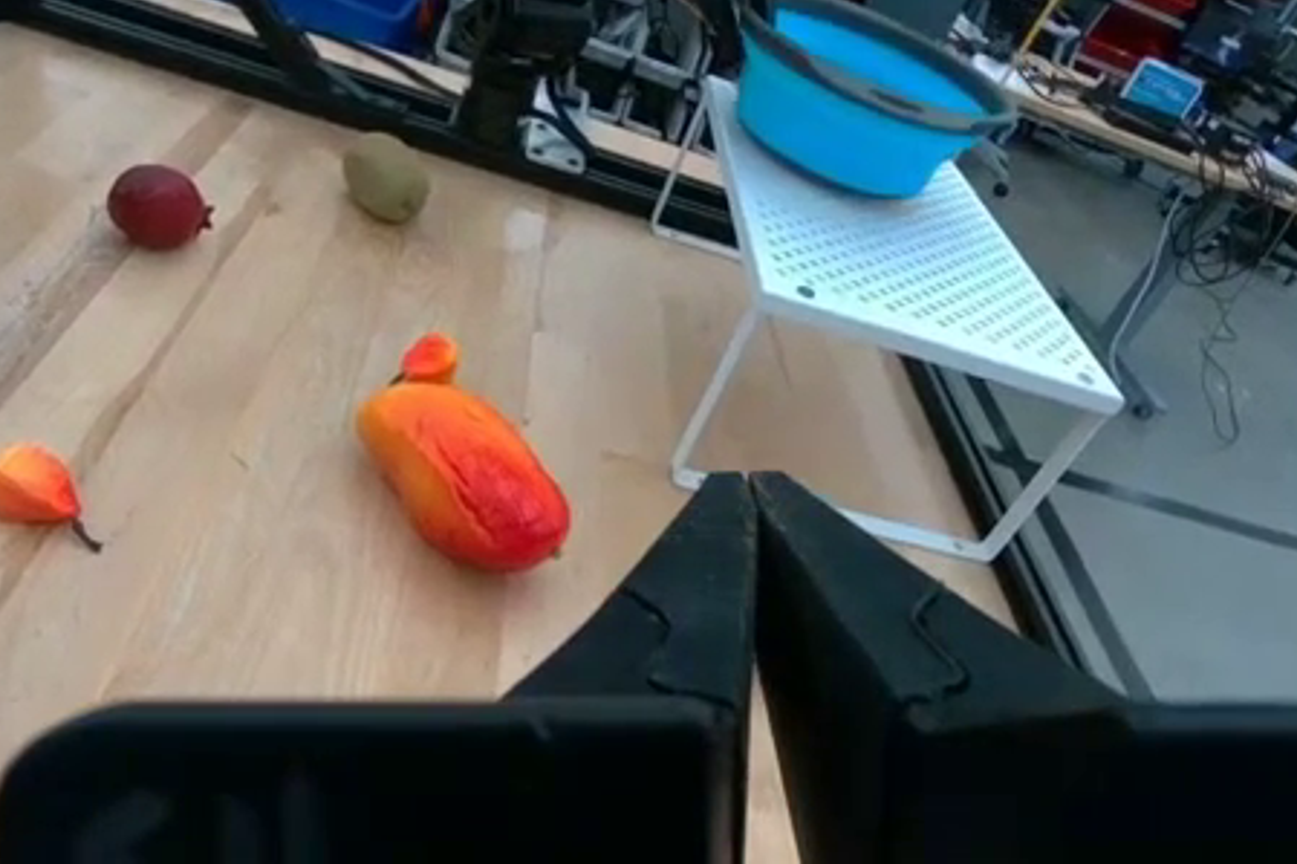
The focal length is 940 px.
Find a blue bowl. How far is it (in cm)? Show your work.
Pixel: (868, 108)
Opposite edges: (747, 46), (959, 152)
Apparent span = sqrt((959 - 747)**2 + (152 - 46)**2) = 237 px
Actual span ~ 14.3 cm
Distance = focal length * actual span / apparent span = 940 * 14.3 / 237 = 56.7 cm
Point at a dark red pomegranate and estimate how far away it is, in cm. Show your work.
Pixel: (157, 200)
Opposite edges: (129, 168), (182, 243)
Apparent span = sqrt((182 - 129)**2 + (243 - 168)**2) = 92 px
Actual span ~ 4.9 cm
Distance = focal length * actual span / apparent span = 940 * 4.9 / 92 = 50.1 cm
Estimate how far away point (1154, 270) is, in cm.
298.6
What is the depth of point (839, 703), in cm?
6.9
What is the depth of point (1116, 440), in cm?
270.9
